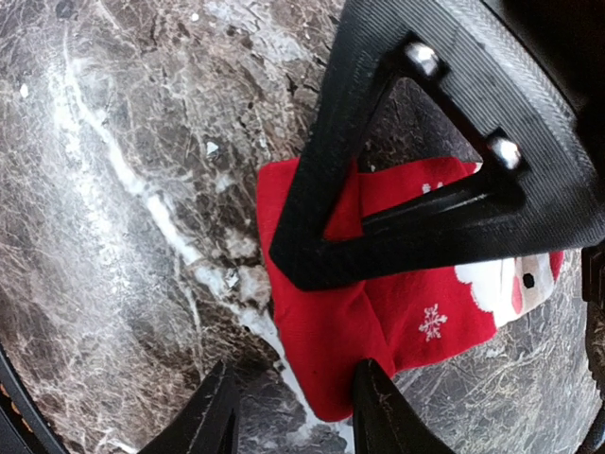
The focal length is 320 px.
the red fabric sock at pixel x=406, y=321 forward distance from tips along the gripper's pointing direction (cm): 2.2
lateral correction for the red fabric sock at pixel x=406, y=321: right
